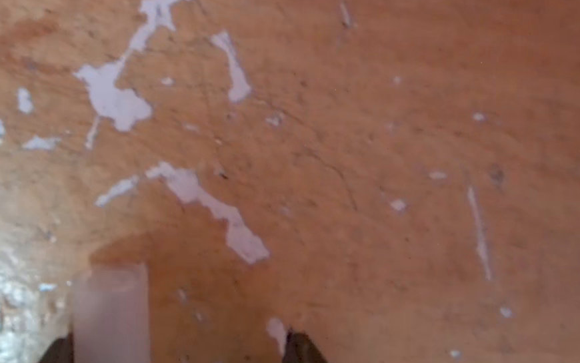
[INFO] the surface at <63, 277> observed depth: 4 inches.
[INFO] proximity winner the surface at <119, 89> vs the surface at <363, 321>: The surface at <119, 89>.
[INFO] the surface at <108, 47> distance to camera: 3 inches.
[INFO] camera-to-surface at <103, 1> distance: 3 inches.
